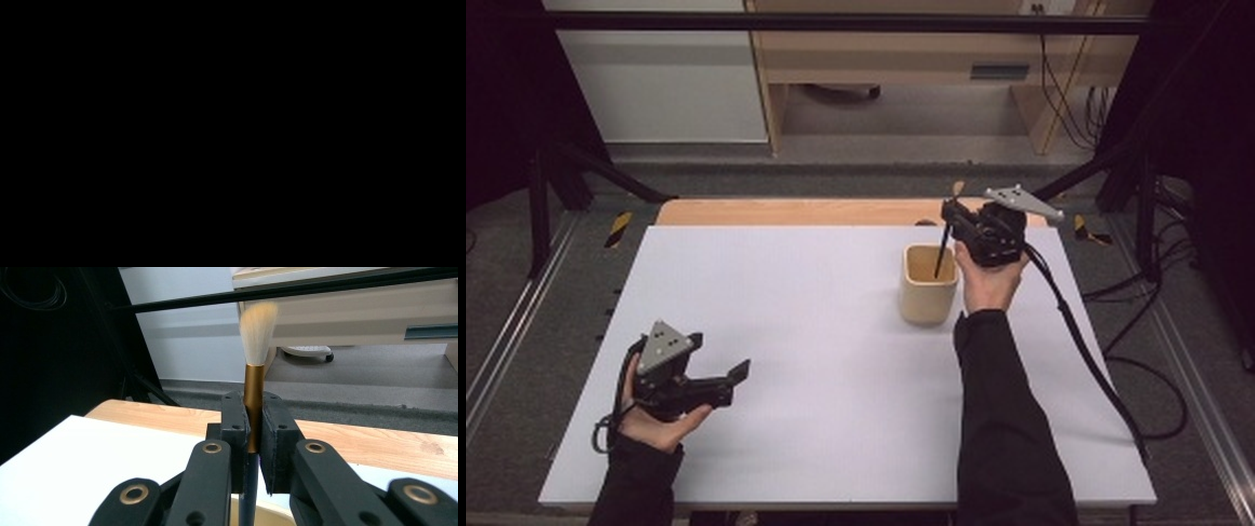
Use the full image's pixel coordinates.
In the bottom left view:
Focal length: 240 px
<question>What's the length of the vector from the point at (179, 458) to the point at (185, 305), in millimetres?</question>
<answer>About 879 mm, straight-line.</answer>
<question>Hey, which is nearer the camera, the point at (63, 512) or the point at (185, 305)?</question>
<answer>That would be the point at (63, 512).</answer>
<question>I'm trying to figure out if the point at (166, 360) or the point at (55, 281) is closer to the camera. Which?</question>
<answer>The point at (55, 281) is in front.</answer>
<question>The point at (179, 458) and the point at (30, 356): how much farther off is the second one, in millimetres?</question>
<answer>Around 801 mm, I think.</answer>
<question>Camera distance of the point at (49, 317), in millimetres?</question>
<answer>The point at (49, 317) sits about 1213 mm away.</answer>
